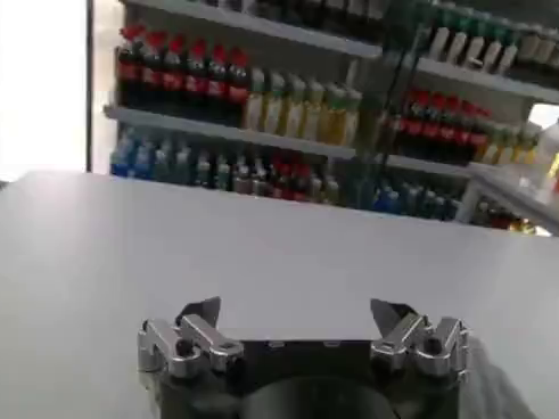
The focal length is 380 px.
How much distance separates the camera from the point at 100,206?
492 mm

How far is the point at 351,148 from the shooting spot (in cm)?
142.1

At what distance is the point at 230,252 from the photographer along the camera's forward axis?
458 mm

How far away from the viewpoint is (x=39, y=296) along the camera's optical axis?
32.4 centimetres

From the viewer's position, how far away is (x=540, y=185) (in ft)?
3.782

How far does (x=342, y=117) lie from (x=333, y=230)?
896 millimetres

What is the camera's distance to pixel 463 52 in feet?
4.614

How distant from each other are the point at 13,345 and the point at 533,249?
2.571ft

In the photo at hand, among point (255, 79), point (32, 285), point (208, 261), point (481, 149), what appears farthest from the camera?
point (481, 149)

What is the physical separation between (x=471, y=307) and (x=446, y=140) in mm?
1173

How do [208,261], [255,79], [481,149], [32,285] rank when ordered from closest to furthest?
[32,285] → [208,261] → [255,79] → [481,149]

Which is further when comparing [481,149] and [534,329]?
[481,149]

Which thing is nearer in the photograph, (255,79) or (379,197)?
(255,79)

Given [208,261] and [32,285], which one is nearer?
[32,285]

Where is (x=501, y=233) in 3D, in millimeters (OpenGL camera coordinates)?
(433, -48, -734)

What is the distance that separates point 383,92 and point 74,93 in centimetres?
139.3

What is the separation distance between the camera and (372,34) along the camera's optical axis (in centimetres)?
133.9

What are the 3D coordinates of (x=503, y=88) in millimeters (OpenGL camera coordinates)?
(864, 467, -1455)

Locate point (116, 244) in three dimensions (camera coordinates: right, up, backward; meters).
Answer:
(-0.185, -0.039, -0.422)

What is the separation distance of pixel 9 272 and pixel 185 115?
100.2 cm

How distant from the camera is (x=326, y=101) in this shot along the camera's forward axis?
1.370m

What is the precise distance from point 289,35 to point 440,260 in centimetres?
96.0

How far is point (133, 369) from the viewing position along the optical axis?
279mm
